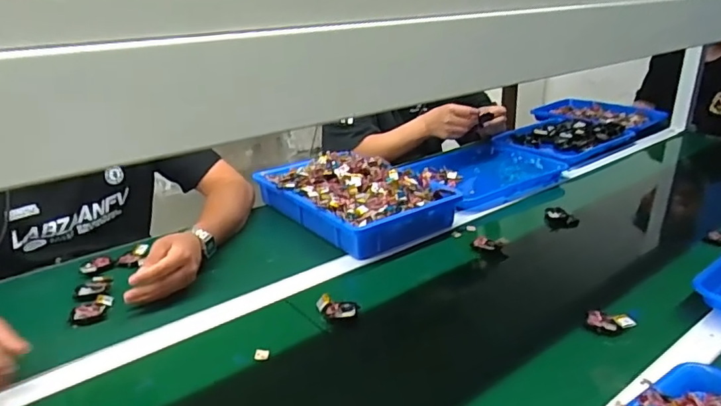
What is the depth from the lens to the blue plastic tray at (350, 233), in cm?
101.6
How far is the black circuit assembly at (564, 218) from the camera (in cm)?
100.2
